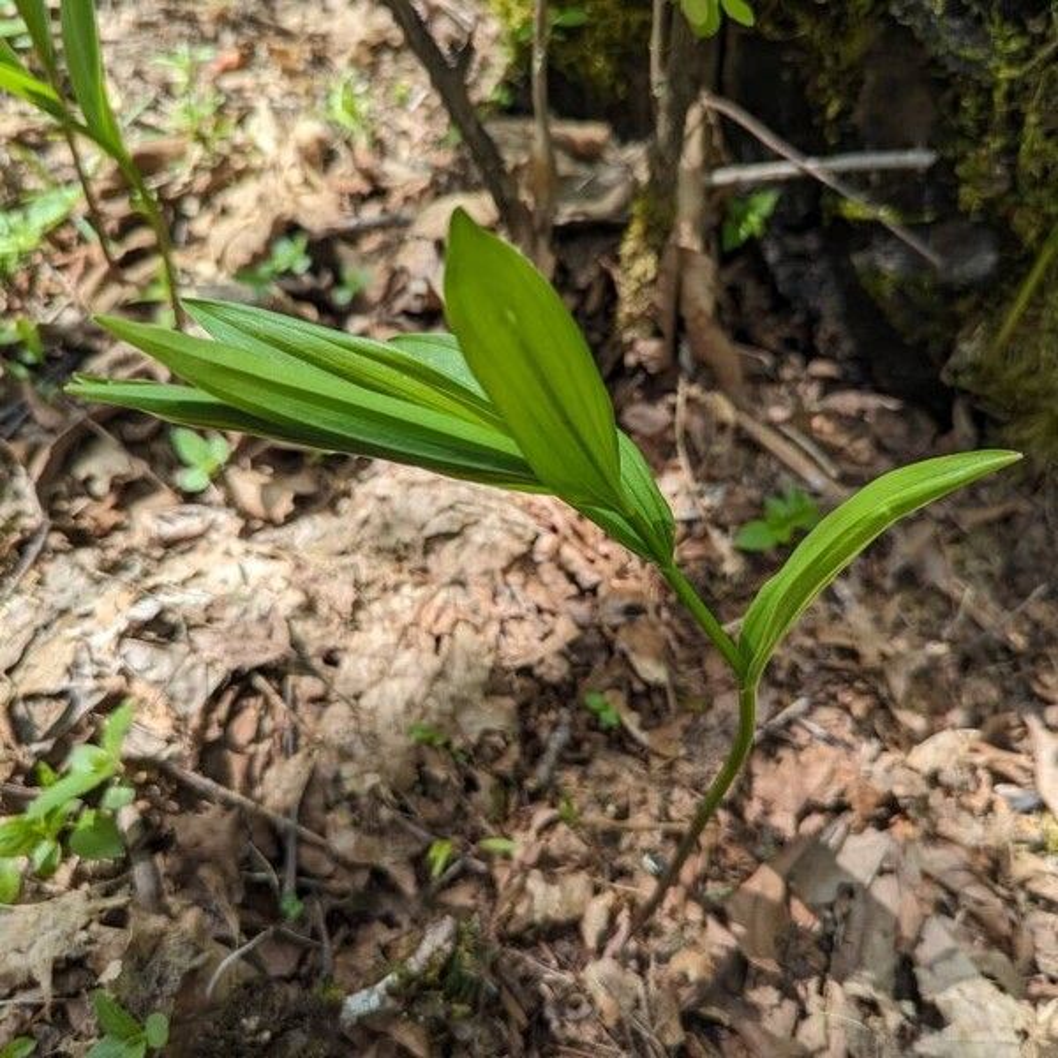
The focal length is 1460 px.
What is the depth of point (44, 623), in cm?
42.7
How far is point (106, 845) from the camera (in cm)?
38.0
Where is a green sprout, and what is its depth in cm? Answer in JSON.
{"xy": [505, 436], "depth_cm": 29.9}
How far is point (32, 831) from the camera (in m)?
0.37
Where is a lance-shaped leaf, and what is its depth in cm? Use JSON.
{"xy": [320, 406], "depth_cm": 29.2}
